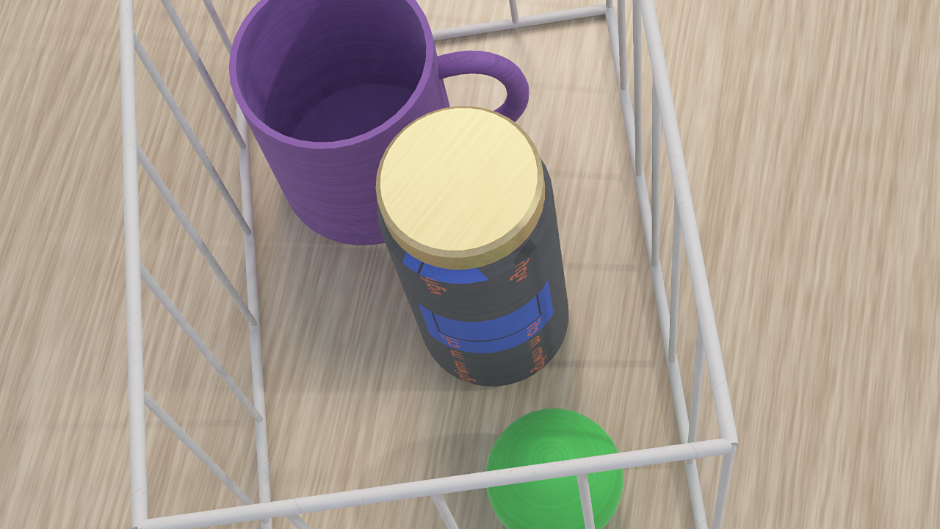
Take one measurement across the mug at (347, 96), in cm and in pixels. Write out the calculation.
Actual size ~ 9.3 cm
Edges: (271, 168), (428, 23)
Size in pixels = sqrt((428 - 271)**2 + (168 - 23)**2) = 214 px
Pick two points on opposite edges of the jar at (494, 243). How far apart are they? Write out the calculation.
Actual size ~ 6.5 cm
Edges: (391, 257), (558, 235)
Size in pixels = sqrt((558 - 391)**2 + (257 - 235)**2) = 168 px
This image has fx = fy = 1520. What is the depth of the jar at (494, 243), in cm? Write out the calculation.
Distance from the camera = focal length * actual size / size in pixels = 1520 * 6.5 / 168 = 58.8 cm
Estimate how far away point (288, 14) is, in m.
0.666
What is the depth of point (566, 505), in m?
0.599
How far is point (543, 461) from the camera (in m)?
0.600
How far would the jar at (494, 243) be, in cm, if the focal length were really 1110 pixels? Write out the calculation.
Distance from the camera = focal length * actual size / size in pixels = 1110 * 6.5 / 168 = 42.9 cm
